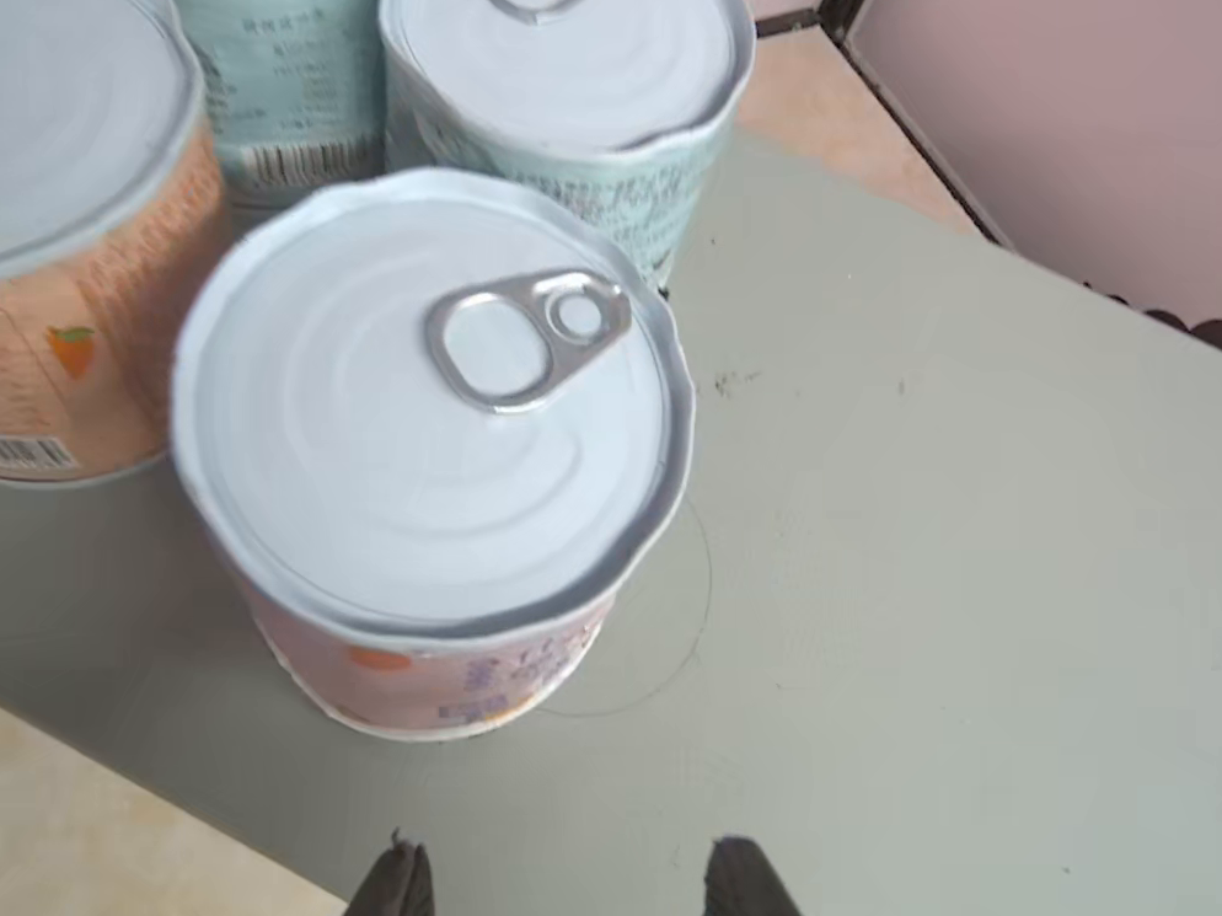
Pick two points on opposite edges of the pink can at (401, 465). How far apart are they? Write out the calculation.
Actual size: about 7.2 cm
Endpoints: (225, 561), (672, 319)
Size in the image = sqrt((672 - 225)^2 + (561 - 319)^2) = 508 px
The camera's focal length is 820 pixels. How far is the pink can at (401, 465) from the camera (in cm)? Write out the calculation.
Distance from the camera = focal length * actual size / size in the image = 820 * 7.2 / 508 = 11.6 cm
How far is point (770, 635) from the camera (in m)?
0.175
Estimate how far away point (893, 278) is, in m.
0.225
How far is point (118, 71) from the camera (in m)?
0.137
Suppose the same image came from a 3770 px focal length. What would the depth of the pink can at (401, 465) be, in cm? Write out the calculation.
Distance from the camera = focal length * actual size / size in the image = 3770 * 7.2 / 508 = 53.4 cm
